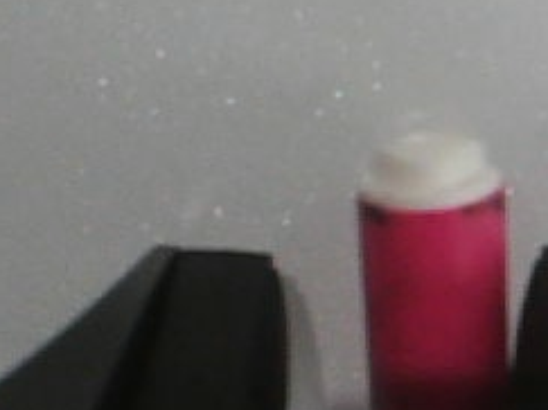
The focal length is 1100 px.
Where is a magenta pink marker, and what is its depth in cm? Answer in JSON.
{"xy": [436, 339], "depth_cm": 11.1}
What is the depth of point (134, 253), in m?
0.124
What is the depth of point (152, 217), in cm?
12.4
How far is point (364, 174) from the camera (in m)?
0.122
